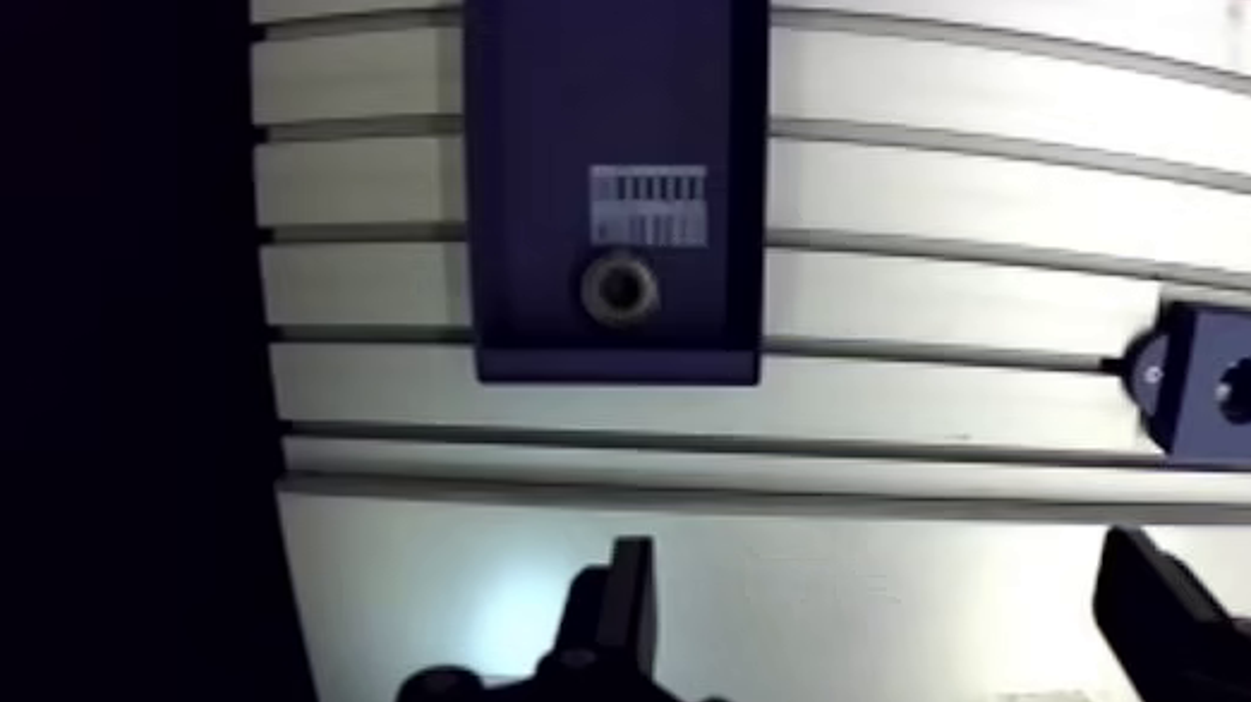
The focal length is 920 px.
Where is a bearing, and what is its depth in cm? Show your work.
Position in the image: (614, 291)
Edge pixels: (620, 250), (620, 329)
Size in pixels = 329 - 250 = 79 px
Real size ~ 3.5 cm
Depth = focal length * real size / size in pixels = 920 * 3.5 / 79 = 40.8 cm
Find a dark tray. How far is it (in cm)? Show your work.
Position in the image: (526, 135)
Edge pixels: (468, 188), (763, 188)
Size in pixels = 763 - 468 = 295 px
Real size ~ 12.5 cm
Depth = focal length * real size / size in pixels = 920 * 12.5 / 295 = 39.0 cm
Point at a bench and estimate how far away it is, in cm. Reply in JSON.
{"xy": [955, 209], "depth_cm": 39.6}
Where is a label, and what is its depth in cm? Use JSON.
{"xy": [653, 204], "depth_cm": 39.0}
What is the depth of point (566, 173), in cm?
38.4
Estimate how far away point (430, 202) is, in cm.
39.5
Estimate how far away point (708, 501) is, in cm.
44.5
